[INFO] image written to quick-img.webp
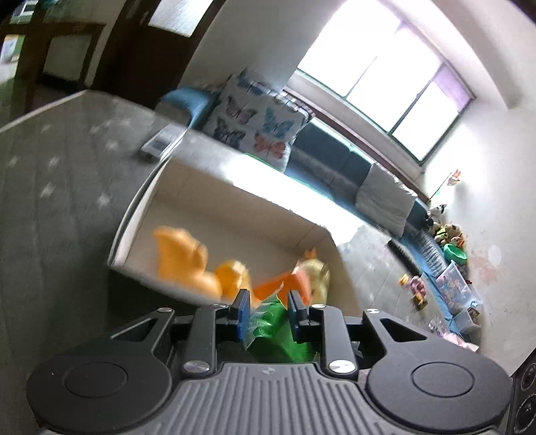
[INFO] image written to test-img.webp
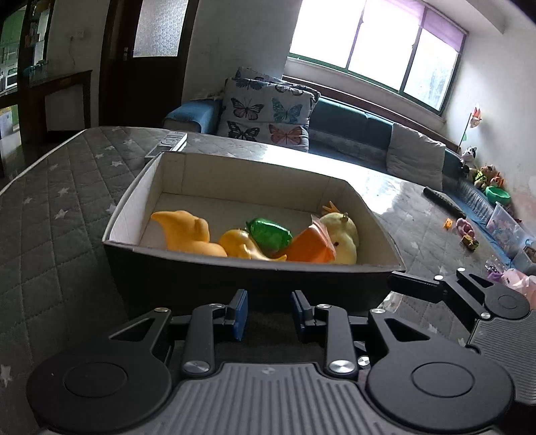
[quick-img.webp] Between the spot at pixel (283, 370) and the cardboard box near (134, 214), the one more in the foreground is the spot at pixel (283, 370).
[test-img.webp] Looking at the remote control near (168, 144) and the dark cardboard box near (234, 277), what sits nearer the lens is the dark cardboard box.
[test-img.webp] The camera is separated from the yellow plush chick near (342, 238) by 28 cm.
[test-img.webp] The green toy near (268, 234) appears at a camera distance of 26 cm.
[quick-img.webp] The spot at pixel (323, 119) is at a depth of 211 cm.
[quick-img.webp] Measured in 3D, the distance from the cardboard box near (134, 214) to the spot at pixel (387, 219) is 216 cm.
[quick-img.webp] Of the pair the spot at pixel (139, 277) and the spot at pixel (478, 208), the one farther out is the spot at pixel (478, 208).
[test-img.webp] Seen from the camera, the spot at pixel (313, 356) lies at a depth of 21 cm.
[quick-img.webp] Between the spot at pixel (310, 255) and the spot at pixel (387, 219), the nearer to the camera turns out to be the spot at pixel (310, 255).
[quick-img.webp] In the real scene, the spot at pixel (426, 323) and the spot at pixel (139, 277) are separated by 65 cm, point to point.
